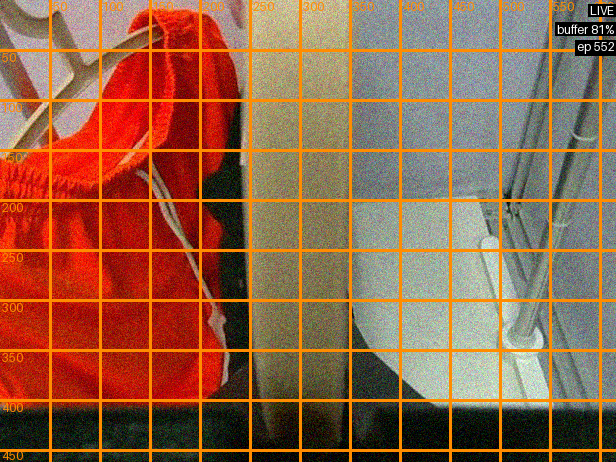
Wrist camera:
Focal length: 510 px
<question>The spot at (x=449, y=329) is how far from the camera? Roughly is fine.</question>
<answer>It's roughly 71 centimetres from the lens.</answer>
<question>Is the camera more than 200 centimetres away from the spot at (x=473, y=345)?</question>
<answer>No</answer>
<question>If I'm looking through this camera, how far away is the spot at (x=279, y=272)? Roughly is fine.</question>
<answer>About 6 centimetres from the camera.</answer>
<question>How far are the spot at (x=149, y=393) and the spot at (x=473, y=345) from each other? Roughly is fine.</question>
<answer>I get 43 centimetres.</answer>
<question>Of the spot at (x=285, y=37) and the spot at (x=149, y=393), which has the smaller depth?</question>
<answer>The spot at (x=285, y=37), by the look of it.</answer>
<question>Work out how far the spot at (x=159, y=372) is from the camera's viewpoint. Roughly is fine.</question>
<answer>Approximately 60 centimetres.</answer>
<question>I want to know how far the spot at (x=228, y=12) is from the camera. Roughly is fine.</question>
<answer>The camera is 69 centimetres from the spot at (x=228, y=12).</answer>
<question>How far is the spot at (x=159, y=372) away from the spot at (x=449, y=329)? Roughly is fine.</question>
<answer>Estimated: 39 centimetres.</answer>
